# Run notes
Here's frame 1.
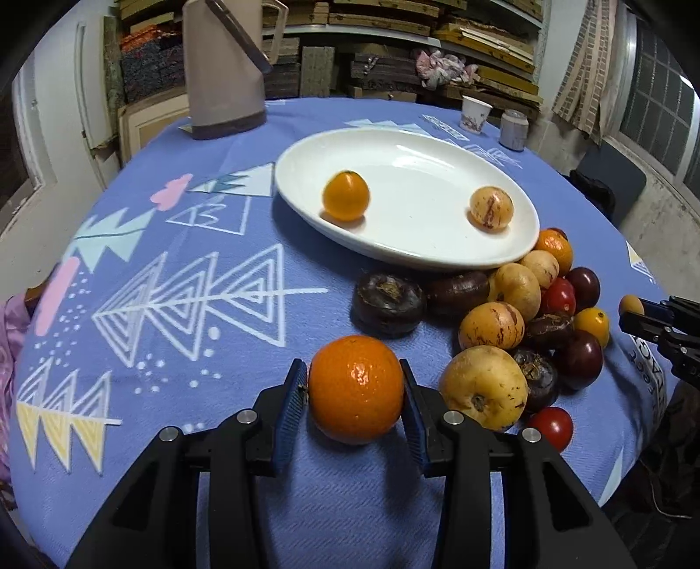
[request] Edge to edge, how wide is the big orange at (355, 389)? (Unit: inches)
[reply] 1.5 inches.
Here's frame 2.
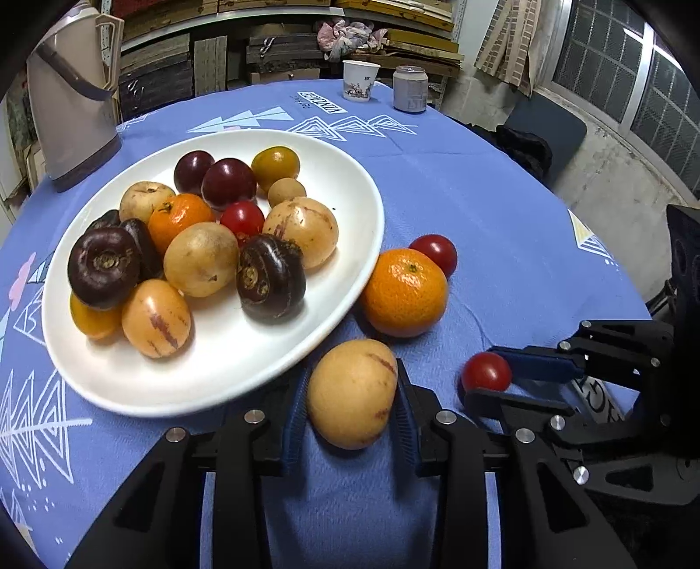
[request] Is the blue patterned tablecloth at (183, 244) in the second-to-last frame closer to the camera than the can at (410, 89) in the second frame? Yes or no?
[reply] Yes.
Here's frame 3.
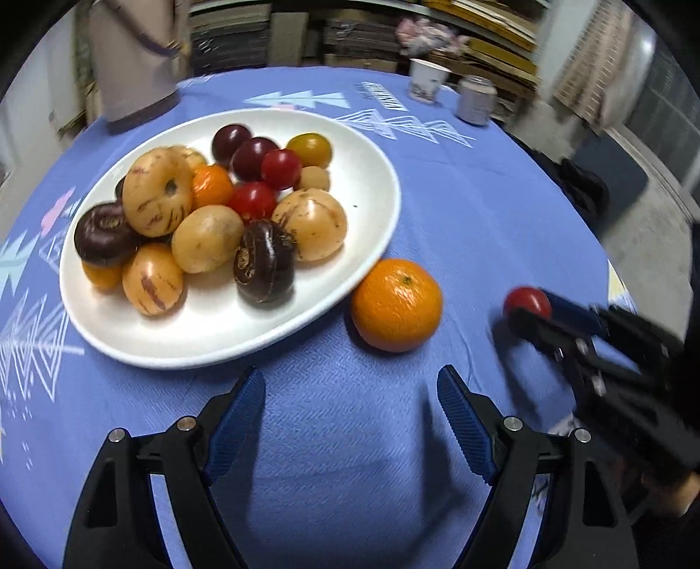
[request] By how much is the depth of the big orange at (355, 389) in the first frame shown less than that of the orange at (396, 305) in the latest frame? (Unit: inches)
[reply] 1.0 inches.
